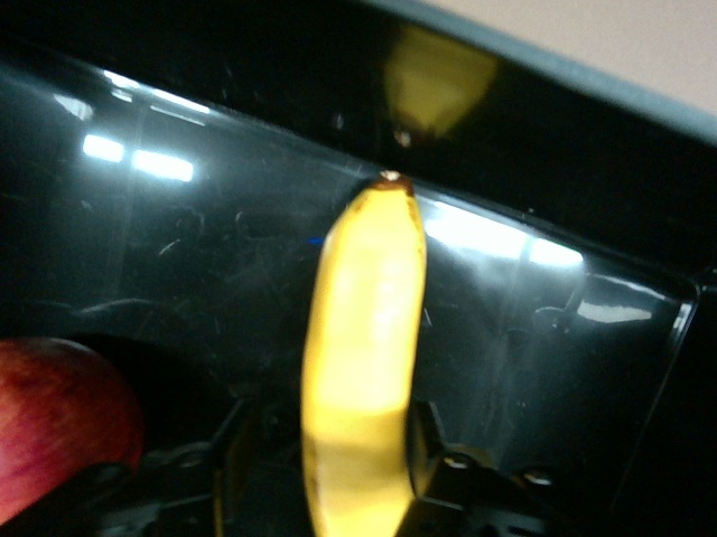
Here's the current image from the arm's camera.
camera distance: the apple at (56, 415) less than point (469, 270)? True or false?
True
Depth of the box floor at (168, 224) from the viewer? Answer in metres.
Depth: 0.16 metres.
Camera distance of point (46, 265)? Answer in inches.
About 6 inches.
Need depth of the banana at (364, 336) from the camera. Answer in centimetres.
That's 13 centimetres.
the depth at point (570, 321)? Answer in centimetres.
Maybe 18 centimetres.
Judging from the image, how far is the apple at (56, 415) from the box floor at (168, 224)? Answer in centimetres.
About 8 centimetres, straight-line.
